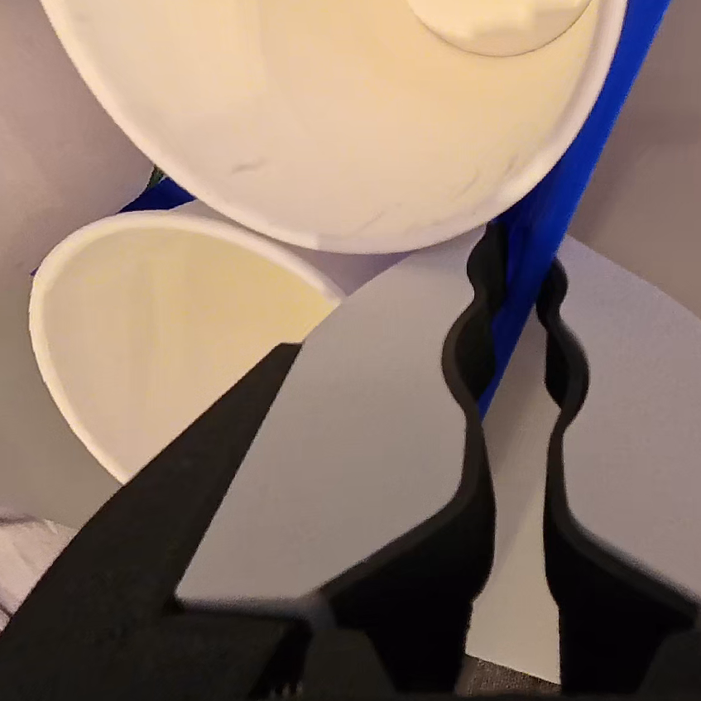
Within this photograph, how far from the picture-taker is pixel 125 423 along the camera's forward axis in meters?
0.186

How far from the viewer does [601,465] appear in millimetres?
73

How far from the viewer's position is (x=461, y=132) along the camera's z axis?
137 millimetres

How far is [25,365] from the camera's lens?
377mm

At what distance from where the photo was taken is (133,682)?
65mm

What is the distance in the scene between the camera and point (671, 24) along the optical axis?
0.162 m

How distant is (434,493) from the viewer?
2.93 inches

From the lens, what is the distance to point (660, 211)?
0.628ft
